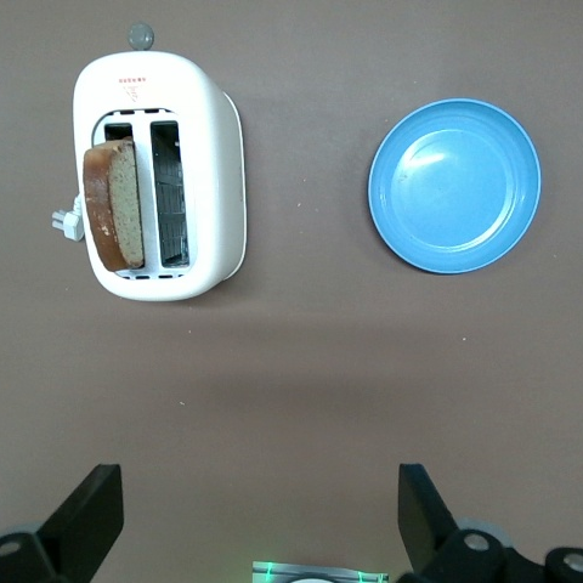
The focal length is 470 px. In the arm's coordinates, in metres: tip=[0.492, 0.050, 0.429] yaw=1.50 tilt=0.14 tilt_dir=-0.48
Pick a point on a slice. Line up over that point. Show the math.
Slice: pixel (108, 163)
Going straight down, the gripper lands at: (302, 271)
Offset right in the picture ~ -0.138 m
Offset up in the picture ~ 0.122 m
Picture right, in the arm's axes = (cos(yaw), sin(yaw)) = (cos(1.50), sin(1.50)) = (0.071, 0.997)
Picture up, in the arm's axes = (-sin(yaw), cos(yaw)) = (-0.997, 0.071)
Move = offset right * picture right + offset up * picture up = -0.138 * (0.071, 0.997) + 0.122 * (-0.997, 0.071) = (-0.131, -0.129) m
Target = tip + move = (0.492, 0.050) + (-0.131, -0.129) = (0.361, -0.079) m
Distance to move = sqrt((-0.131)**2 + (-0.129)**2) = 0.184 m
Lined up before moving (within 0.02 m)? 0.184 >= 0.02, so no
